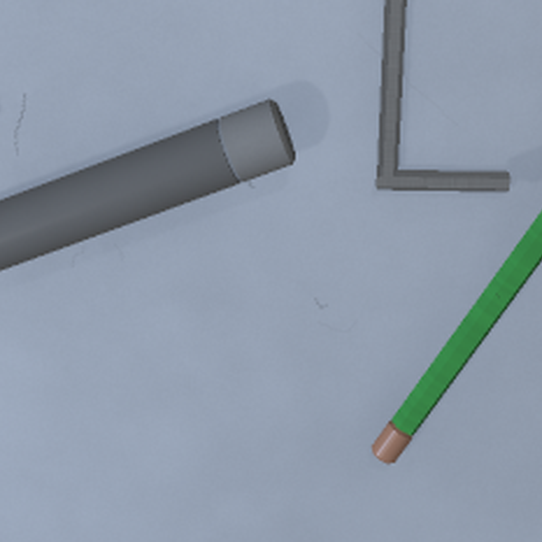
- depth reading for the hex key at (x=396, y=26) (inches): 10.3
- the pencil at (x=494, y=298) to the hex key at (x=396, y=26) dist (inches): 2.7
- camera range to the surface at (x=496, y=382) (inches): 11.5
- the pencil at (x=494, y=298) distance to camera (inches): 11.0
